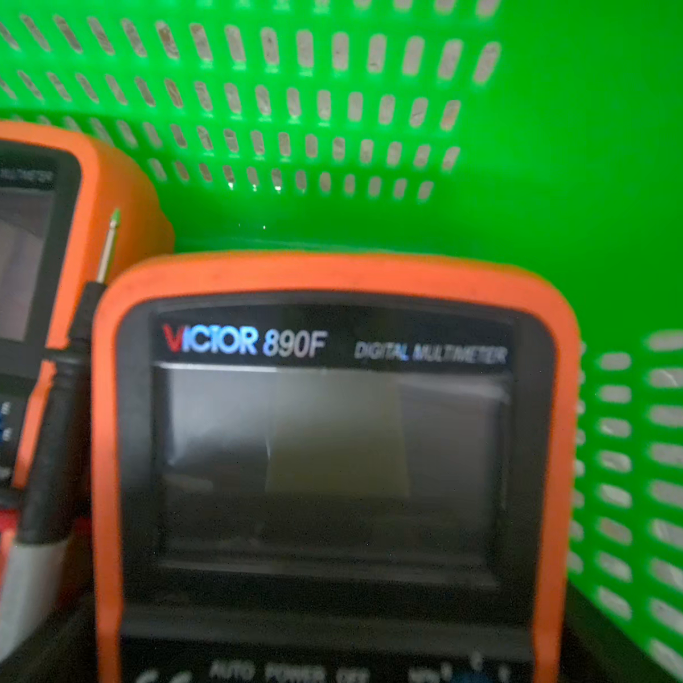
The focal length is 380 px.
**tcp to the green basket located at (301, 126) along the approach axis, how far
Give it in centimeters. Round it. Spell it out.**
Seven centimetres

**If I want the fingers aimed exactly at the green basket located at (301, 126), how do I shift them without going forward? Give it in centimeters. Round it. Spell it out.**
One centimetre to the left / nine centimetres up

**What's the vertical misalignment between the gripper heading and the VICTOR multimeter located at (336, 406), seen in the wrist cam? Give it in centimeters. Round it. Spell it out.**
Five centimetres up

